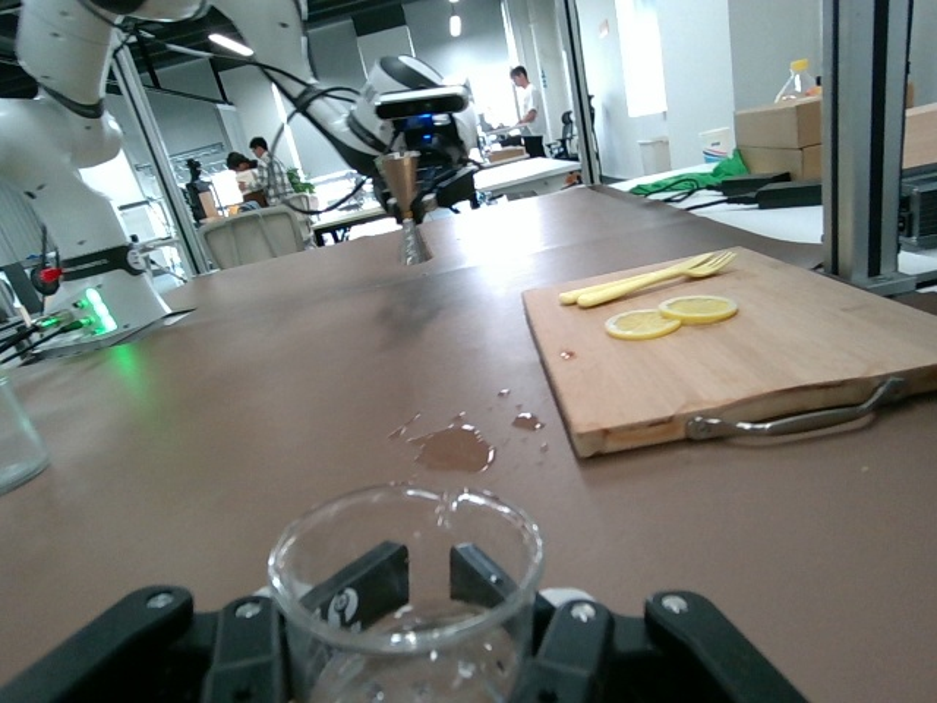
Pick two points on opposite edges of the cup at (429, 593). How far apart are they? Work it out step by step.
Real span ≈ 5.2 cm
Edges: (274, 593), (535, 593)
Span in the image = 535 - 274 = 261 px
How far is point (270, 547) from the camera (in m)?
0.306
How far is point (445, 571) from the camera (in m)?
0.152
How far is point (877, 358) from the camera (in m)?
0.317
